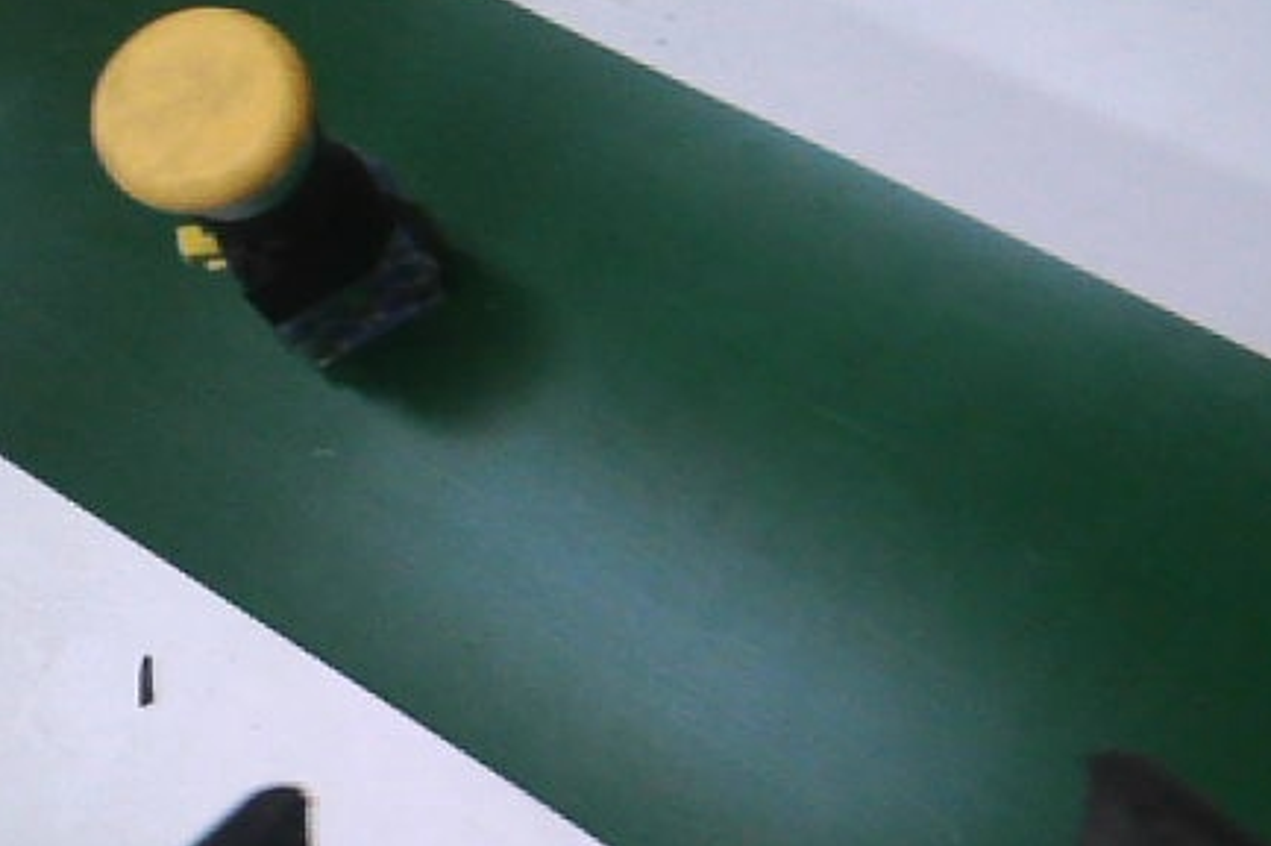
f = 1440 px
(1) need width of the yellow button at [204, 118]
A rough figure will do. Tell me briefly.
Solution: Looks like 0.04m.
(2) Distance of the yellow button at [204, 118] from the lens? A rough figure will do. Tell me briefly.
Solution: Its depth is about 0.24m.
